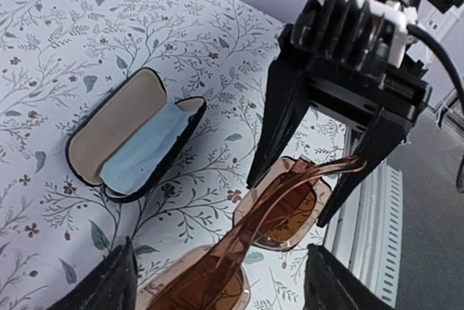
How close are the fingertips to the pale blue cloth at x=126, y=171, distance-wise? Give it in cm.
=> 19.8 centimetres
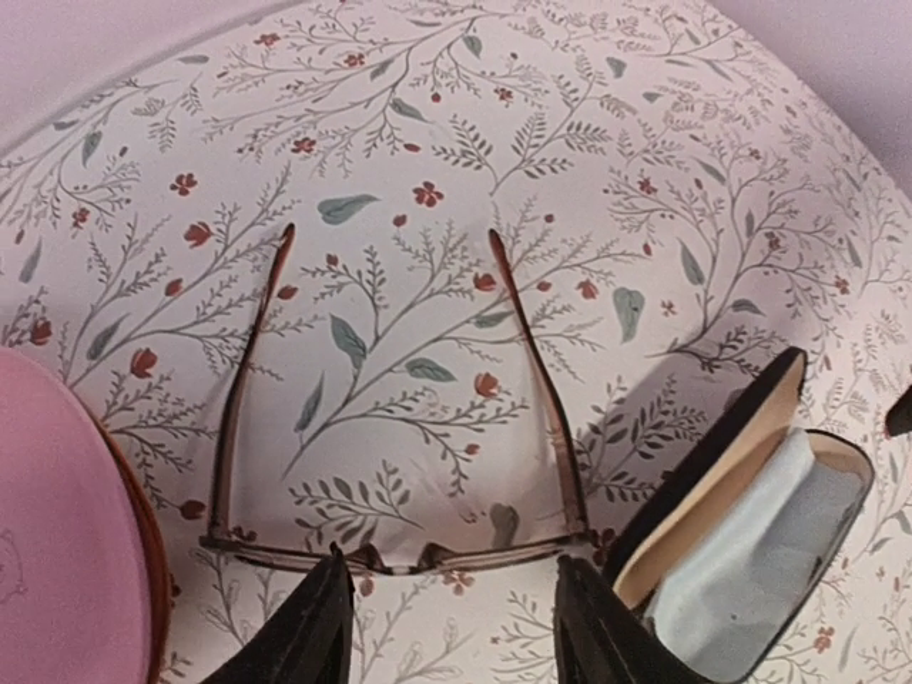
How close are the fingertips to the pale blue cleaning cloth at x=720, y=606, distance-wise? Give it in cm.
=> 15.7 centimetres
